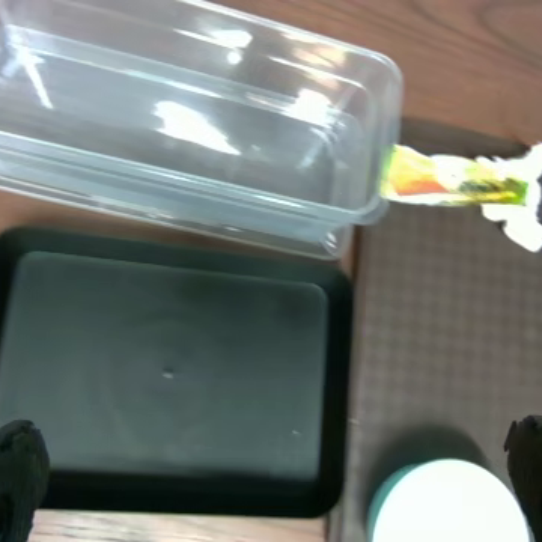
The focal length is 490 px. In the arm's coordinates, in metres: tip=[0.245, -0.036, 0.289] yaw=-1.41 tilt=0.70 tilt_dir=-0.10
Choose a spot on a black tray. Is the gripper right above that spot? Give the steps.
Black tray: pixel (164, 351)
Spot straight below the gripper: (189, 396)
Gap right in the picture ≈ -0.021 m
Gap up in the picture ≈ 0.035 m
Picture right, in the arm's axes = (cos(yaw), sin(yaw)) = (cos(-1.41), sin(-1.41)) = (0.160, -0.987)
Picture up, in the arm's axes = (-sin(yaw), cos(yaw)) = (0.987, 0.160)
Move = gap right × picture right + gap up × picture up = -0.021 × (0.160, -0.987) + 0.035 × (0.987, 0.160) = (0.031, 0.026) m
New position = tip + move = (0.245, -0.036) + (0.031, 0.026) = (0.276, -0.010) m
Distance to move = √(0.031² + 0.026²) = 0.040 m
Lined up (within 0.02 m)? 0.040 ≥ 0.02, so no
